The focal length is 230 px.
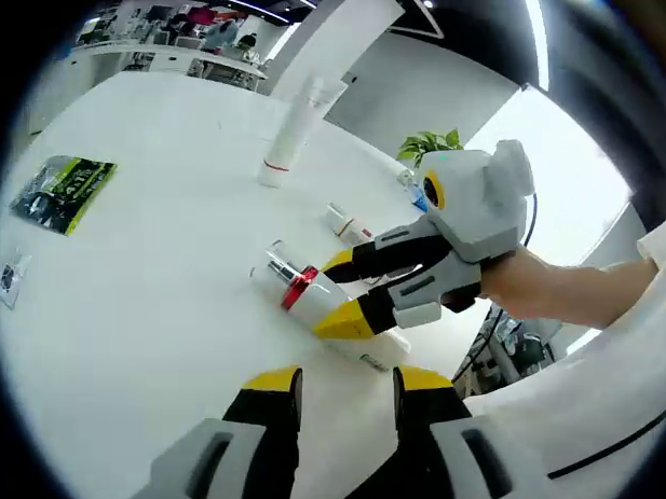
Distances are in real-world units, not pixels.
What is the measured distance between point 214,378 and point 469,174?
8.35 inches

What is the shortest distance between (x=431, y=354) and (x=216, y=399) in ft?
0.894

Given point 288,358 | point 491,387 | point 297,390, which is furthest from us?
point 491,387

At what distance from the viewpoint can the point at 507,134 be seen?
166.7cm

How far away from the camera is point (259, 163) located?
363 millimetres

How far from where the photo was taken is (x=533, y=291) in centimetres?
12.3

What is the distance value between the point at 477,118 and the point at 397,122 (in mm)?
1020

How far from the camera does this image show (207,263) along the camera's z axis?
18.5 cm

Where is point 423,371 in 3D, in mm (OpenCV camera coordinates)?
(42, 56, 89)

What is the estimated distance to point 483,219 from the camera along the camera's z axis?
116mm

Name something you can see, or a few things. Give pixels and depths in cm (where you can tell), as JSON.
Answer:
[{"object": "green packet", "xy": [60, 192]}, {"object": "small white tube", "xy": [349, 223], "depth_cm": 32.9}, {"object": "white bottle", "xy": [311, 302], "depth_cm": 18.2}, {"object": "clear cap", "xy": [272, 265]}, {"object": "potted plant", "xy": [426, 147]}, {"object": "tall white tube", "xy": [293, 125], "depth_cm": 27.2}]

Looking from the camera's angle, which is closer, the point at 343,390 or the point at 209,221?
the point at 343,390

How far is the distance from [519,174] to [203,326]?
0.773 ft

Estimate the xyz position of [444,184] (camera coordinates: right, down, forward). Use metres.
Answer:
(0.069, -0.042, 0.128)

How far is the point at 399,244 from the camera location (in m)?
0.195

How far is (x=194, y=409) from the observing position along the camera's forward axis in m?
0.100

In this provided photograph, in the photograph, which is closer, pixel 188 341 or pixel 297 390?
pixel 297 390

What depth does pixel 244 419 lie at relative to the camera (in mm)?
60
